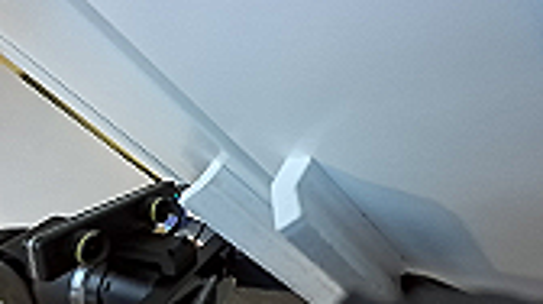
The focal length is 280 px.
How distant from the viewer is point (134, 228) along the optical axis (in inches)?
8.32
